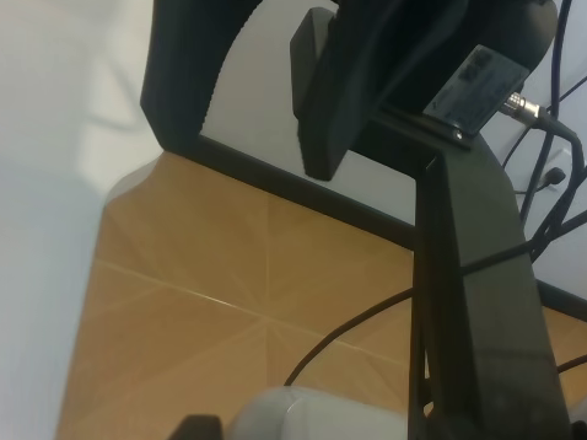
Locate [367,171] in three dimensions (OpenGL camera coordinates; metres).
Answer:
(0.164, 0.107, -1.647)

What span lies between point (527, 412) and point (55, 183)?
227 millimetres

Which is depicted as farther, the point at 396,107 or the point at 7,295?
the point at 396,107

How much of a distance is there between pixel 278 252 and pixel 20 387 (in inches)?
48.58

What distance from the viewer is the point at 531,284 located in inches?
15.41

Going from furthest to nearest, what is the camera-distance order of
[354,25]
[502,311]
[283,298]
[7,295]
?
[283,298], [502,311], [7,295], [354,25]

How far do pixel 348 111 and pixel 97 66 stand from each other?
0.226 metres

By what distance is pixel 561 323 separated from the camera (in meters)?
2.011

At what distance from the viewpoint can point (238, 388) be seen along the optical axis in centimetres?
121.8

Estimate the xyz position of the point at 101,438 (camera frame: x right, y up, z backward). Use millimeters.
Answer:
(-268, -305, -1044)

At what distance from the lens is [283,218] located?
5.082 ft

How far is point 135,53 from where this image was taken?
381mm

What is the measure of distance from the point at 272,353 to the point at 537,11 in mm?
1000

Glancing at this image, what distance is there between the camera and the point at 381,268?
63.96 inches

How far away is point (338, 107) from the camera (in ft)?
0.522

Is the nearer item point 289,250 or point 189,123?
point 189,123

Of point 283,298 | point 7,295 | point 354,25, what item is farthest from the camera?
point 283,298

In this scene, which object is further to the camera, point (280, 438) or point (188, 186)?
point (188, 186)

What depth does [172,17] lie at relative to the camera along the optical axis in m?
0.168

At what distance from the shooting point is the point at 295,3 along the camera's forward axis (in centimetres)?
131.6

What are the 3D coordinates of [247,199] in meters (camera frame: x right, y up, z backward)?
(-0.094, 0.041, -1.523)

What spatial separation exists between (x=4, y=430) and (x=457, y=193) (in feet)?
0.842

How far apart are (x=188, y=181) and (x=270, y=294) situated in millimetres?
278
